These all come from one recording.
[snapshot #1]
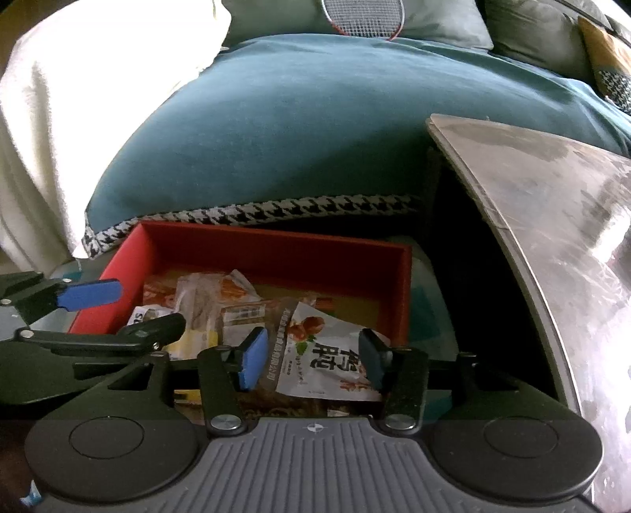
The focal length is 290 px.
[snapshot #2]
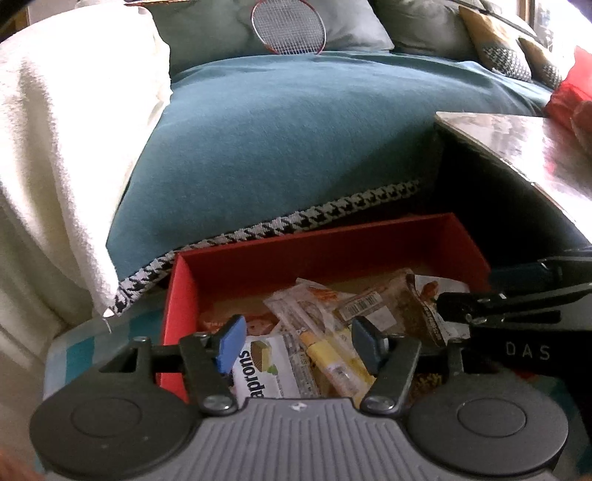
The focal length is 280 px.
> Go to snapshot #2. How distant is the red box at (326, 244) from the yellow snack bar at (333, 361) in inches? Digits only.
4.5
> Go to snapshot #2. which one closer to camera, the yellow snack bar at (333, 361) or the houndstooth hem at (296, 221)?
yellow snack bar
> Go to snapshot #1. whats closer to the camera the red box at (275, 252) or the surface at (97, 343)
surface at (97, 343)
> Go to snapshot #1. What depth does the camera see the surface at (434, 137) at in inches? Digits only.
7.9
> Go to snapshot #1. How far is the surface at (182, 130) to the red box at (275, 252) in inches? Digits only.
6.1
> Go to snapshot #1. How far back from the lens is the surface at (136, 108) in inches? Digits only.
11.3
